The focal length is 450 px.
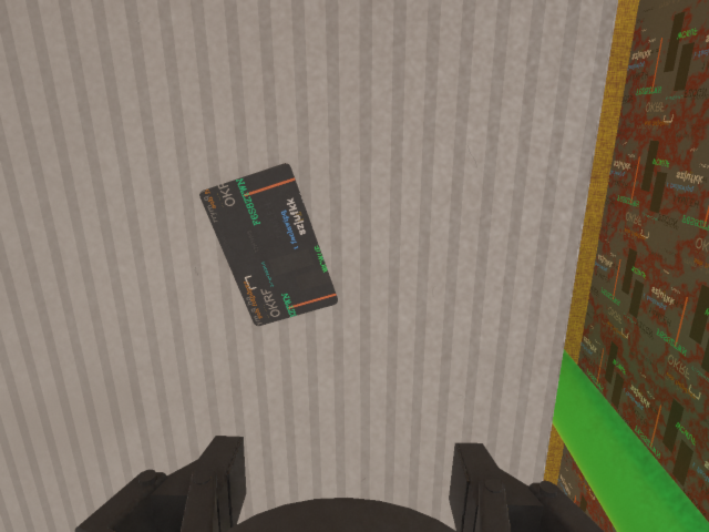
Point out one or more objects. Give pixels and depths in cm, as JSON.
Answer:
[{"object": "card", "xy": [269, 245], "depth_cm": 25.5}]

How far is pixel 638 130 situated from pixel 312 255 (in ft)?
2.460

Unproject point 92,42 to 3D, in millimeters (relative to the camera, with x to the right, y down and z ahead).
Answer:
(-132, -113, 226)

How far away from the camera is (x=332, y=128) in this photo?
234mm

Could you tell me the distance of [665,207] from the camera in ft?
2.262

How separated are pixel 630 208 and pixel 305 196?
74.2 centimetres

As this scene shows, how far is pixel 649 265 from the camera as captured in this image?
2.385 ft

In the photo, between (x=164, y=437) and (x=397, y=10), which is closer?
(x=397, y=10)

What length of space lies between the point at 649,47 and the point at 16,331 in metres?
0.920

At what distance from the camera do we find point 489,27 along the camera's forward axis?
0.711ft

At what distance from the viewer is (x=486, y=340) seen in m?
0.269

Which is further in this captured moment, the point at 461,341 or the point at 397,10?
the point at 461,341

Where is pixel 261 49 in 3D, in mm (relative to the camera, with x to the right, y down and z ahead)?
(-46, -108, 224)

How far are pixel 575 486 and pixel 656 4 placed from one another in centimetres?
94.2

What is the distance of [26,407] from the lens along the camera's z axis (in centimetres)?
29.7

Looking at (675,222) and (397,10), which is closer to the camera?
(397,10)

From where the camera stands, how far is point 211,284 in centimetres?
26.4

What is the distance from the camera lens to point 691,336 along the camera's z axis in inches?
24.83
